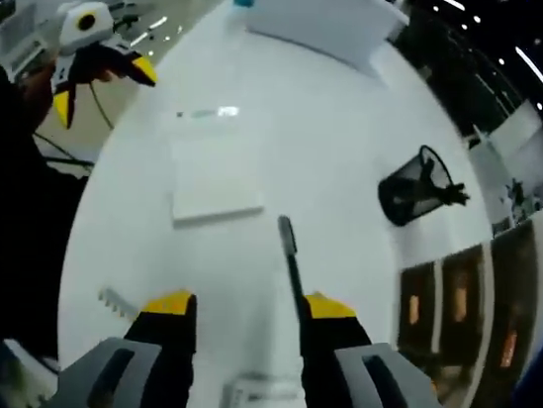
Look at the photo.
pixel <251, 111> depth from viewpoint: 10.9 inches.
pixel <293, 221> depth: 8.9 inches.
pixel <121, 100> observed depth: 45.6 inches.
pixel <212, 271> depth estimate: 7.1 inches.
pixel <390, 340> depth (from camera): 8.0 inches.
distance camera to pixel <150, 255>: 6.6 inches.
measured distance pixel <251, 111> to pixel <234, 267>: 8.3 inches.
